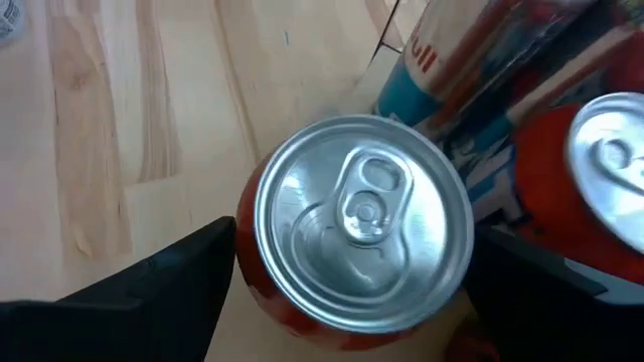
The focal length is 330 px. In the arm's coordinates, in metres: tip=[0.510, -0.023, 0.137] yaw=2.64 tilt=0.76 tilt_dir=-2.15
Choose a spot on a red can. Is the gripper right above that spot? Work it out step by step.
Red can: pixel (362, 236)
Going straight down, the gripper lands at: (350, 233)
Error right in the image: about -0.002 m
Error up in the image: about -0.008 m
Image right, in the arm's axes = (cos(yaw), sin(yaw)) = (cos(2.64), sin(2.64)) = (-0.877, 0.481)
Image up, in the arm's axes = (-sin(yaw), cos(yaw)) = (-0.481, -0.877)
Move = error right * image right + error up * image up = -0.002 * (-0.877, 0.481) + (-0.008) * (-0.481, -0.877) = (0.006, 0.006) m
Goal = tip + move = (0.510, -0.023) + (0.006, 0.006) = (0.516, -0.017) m
Length of the move = sqrt(0.006^2 + 0.006^2) = 0.008 m
Lined up (within 0.02 m)? 0.008 < 0.02, so yes
